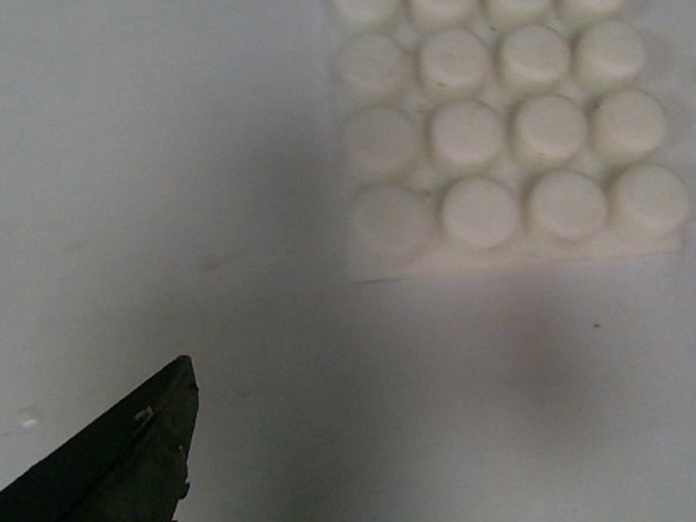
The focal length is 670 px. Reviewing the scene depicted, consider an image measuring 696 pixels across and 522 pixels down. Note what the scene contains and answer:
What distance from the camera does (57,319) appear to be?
0.24 m

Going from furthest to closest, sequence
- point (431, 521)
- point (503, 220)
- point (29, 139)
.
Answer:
point (29, 139), point (503, 220), point (431, 521)

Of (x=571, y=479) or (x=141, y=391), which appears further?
(x=571, y=479)

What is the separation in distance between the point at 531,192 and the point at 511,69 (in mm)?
57

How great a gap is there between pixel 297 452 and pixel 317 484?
0.040ft

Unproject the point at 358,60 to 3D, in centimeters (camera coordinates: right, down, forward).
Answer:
(0.4, -8.2, 26.8)

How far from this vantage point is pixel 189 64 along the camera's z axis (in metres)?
0.28

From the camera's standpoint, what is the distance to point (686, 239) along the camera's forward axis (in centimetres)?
24.8

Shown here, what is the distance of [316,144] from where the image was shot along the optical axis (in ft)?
0.87

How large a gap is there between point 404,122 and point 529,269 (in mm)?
74

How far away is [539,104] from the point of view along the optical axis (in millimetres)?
258

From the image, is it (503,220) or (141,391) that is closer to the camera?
(141,391)

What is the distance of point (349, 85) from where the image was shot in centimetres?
26.7

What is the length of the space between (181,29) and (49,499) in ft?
0.81

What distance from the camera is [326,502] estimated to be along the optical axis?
0.22 meters

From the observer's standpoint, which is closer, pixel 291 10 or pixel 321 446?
pixel 321 446

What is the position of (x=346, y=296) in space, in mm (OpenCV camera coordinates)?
(0, 13, 245)

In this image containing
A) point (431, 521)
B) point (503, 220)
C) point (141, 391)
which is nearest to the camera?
point (141, 391)

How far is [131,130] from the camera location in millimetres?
268

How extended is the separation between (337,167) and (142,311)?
3.52 inches

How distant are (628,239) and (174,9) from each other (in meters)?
0.21

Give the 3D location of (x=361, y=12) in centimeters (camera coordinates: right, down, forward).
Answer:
(0.6, -10.6, 27.9)

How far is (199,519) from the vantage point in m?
0.22
